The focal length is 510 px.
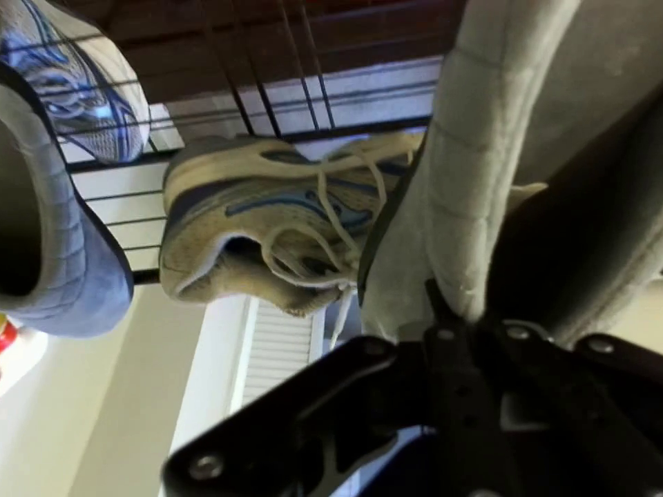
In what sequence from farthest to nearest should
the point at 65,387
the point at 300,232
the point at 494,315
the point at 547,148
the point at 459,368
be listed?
the point at 65,387, the point at 300,232, the point at 547,148, the point at 494,315, the point at 459,368

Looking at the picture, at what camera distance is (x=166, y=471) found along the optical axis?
0.083 meters

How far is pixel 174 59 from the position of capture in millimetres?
705

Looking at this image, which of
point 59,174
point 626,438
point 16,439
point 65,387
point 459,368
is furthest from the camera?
point 65,387

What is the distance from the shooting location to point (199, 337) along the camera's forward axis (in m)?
1.252

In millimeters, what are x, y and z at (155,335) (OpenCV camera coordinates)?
(-443, 222, 1313)

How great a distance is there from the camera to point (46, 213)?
1.140 feet

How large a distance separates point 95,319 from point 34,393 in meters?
0.886

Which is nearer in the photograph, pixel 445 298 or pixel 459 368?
pixel 459 368

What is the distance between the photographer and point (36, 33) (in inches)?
16.33

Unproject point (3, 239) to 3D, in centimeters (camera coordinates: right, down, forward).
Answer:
(-23.5, -0.7, 38.0)

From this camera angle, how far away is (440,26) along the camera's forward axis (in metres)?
0.621

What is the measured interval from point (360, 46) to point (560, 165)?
53.4cm

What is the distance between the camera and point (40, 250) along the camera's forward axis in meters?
0.384

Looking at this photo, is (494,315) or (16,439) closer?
(494,315)

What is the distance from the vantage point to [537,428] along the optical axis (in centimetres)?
9.5

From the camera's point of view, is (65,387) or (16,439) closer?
(16,439)

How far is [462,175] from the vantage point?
123 mm

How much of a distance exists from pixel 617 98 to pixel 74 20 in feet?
1.519

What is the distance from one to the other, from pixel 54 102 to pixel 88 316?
19.3 cm

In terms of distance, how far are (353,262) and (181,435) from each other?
993 millimetres

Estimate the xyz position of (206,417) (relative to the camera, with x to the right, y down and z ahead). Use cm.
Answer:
(-29.4, 40.3, 122.0)

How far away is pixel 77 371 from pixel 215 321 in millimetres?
336
